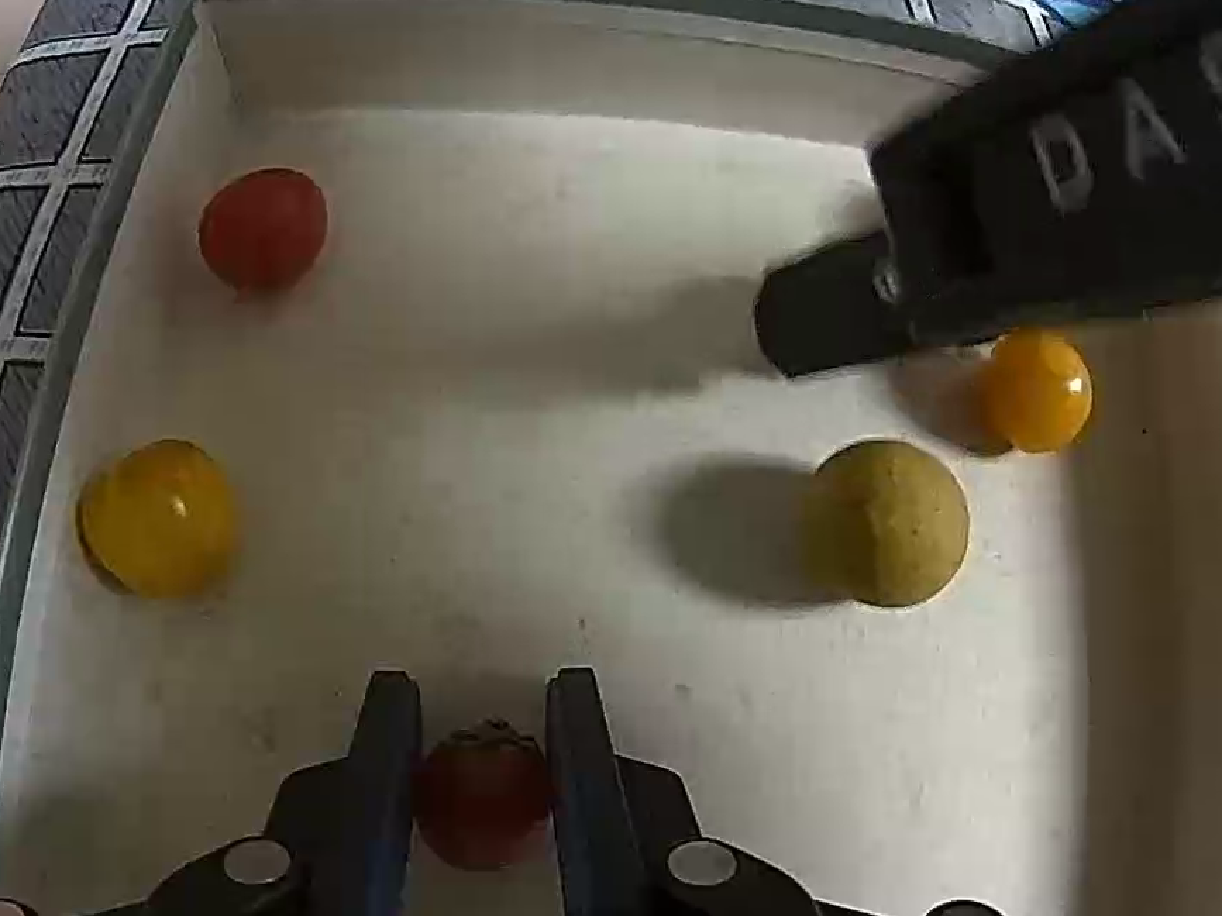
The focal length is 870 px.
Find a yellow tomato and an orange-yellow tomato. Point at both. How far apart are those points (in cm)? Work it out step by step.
Yellow tomato: at (157, 515), depth ≈ 12.3 cm
Orange-yellow tomato: at (1035, 389), depth ≈ 12.7 cm
Difference across the image ≈ 14.5 cm
Depth difference = 12.7 - 12.3 = 0.4 cm
Total distance = √(difference across the image² + depth difference²) = √(14.5² + 0.4²) = 14.5 cm
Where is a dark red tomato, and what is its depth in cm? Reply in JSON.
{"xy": [481, 801], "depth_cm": 11.4}
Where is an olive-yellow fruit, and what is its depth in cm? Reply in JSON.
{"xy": [885, 523], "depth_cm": 11.5}
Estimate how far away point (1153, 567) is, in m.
0.13
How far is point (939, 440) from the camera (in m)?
0.14
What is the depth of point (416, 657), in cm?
13.5
